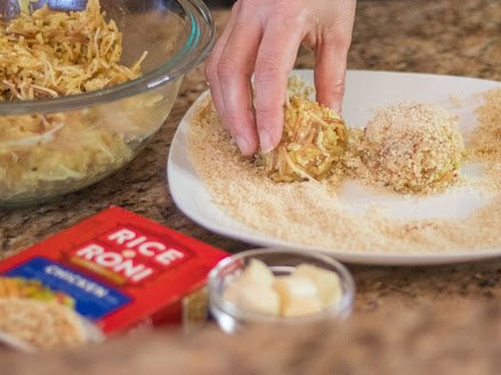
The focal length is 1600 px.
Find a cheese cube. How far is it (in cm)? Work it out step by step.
Location: (255, 298)
Edge pixels: (226, 291), (280, 304)
Span in the image = √((280 - 226)² + (304 - 291)²) = 56 px
Actual span ≈ 2.9 cm
Depth = focal length × actual span / span in the image = 1600 × 2.9 / 56 = 82.9 cm
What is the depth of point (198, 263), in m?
0.91
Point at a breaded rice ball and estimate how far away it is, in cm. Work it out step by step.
Location: (412, 147)
Edge pixels: (363, 140), (462, 154)
Span in the image = √((462 - 363)² + (154 - 140)²) = 100 px
Actual span ≈ 6.5 cm
Depth = focal length × actual span / span in the image = 1600 × 6.5 / 100 = 104.0 cm
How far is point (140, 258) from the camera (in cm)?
91.5
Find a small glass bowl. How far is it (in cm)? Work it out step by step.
Location: (277, 267)
Edge pixels: (208, 291), (354, 283)
Span in the image = √((354 - 208)² + (291 - 283)²) = 146 px
Actual span ≈ 7.9 cm
Depth = focal length × actual span / span in the image = 1600 × 7.9 / 146 = 86.6 cm
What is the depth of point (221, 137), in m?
1.08
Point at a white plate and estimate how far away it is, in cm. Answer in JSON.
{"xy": [353, 194], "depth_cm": 103.3}
